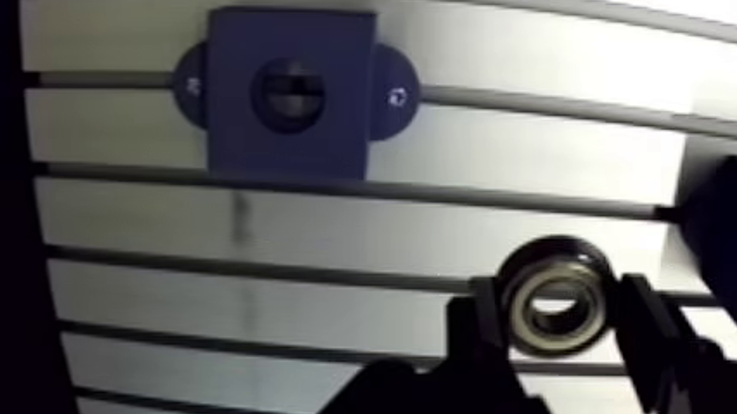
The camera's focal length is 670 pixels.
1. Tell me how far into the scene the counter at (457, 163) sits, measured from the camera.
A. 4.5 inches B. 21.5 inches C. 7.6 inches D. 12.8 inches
D.
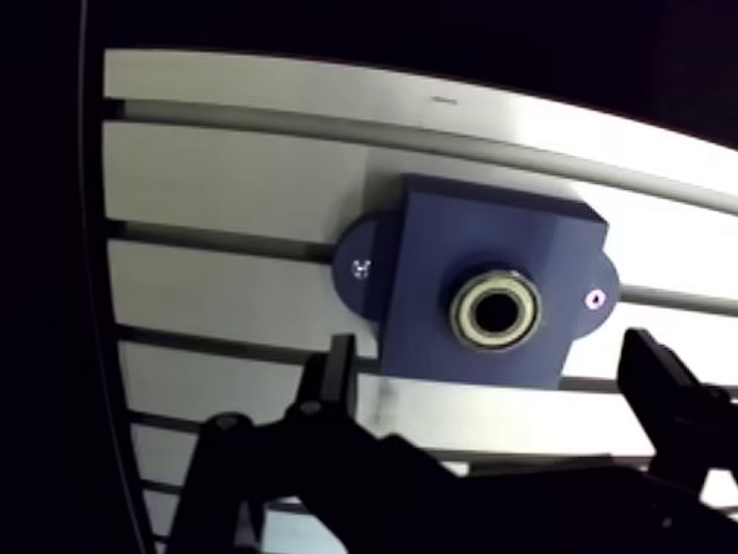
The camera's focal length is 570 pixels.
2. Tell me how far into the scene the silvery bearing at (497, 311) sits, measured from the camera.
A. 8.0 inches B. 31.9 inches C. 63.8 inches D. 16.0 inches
A.
